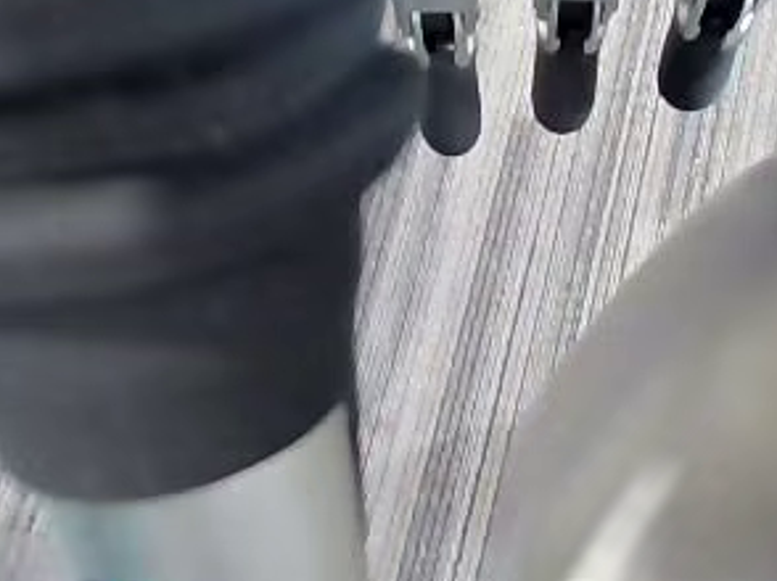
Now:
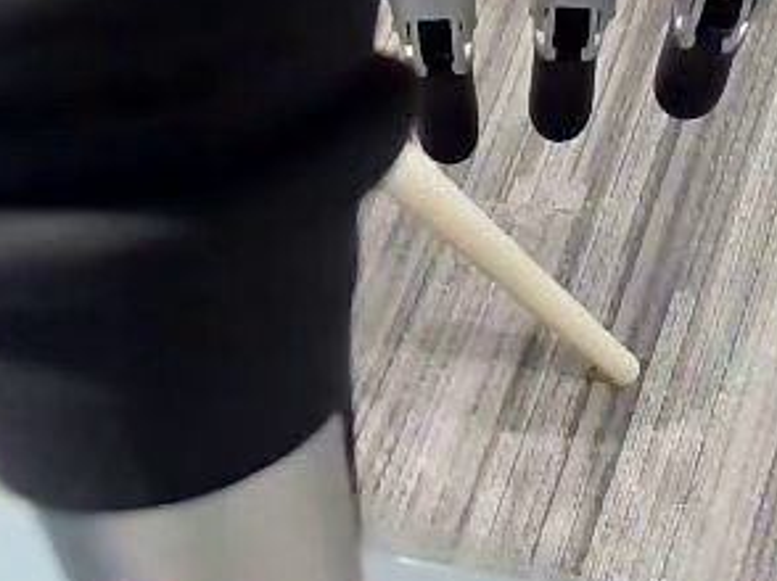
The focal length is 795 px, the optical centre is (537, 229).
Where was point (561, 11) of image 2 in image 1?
on the gripper
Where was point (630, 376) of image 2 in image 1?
hidden
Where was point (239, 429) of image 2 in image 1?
on the gripper
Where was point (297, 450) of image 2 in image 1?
on the gripper
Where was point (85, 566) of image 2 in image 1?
on the gripper
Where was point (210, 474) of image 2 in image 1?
on the gripper
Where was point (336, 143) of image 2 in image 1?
on the gripper
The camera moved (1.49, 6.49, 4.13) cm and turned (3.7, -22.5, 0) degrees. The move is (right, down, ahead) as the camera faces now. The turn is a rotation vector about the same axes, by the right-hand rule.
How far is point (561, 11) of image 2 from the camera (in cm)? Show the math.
Match in image 1: it moves with the camera, so can't triangulate
Depth ≈ 14.8 cm
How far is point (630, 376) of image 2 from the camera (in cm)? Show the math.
Match in image 1: hidden, so can't triangulate
Depth ≈ 56.0 cm
